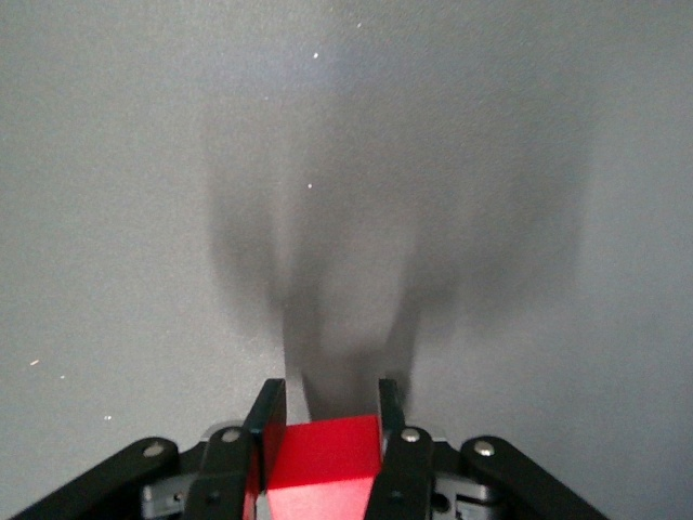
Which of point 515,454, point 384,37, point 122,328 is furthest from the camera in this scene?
point 122,328

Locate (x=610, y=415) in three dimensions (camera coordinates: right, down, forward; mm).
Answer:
(110, 65, 176)

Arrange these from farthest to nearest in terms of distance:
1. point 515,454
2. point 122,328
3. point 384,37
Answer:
point 122,328 > point 384,37 > point 515,454

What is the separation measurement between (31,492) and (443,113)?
232 millimetres

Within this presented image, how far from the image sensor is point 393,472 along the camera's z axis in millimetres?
96

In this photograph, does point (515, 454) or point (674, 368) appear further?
point (674, 368)

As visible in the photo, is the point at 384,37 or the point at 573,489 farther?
the point at 573,489

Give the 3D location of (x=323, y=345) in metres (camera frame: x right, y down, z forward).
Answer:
(-0.010, 0.033, 0.168)

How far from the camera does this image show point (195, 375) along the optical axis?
17.0cm

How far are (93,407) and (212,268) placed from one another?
0.080 meters

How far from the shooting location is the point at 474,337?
16.8 centimetres

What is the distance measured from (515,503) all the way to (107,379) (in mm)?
157

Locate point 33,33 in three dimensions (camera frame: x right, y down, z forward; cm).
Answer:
(-10.9, -7.8, 14.3)

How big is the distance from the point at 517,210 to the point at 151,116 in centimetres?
13.9

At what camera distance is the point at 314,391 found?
17.2cm

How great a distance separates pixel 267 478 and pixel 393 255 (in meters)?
0.087

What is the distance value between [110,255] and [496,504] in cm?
15.2

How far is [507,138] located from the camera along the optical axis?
0.152m

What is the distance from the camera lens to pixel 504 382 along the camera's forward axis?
17.2 cm

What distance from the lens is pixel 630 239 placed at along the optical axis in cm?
16.0

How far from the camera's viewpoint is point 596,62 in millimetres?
147

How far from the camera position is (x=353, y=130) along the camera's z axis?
15.1 cm

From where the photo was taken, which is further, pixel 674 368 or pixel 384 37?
pixel 674 368
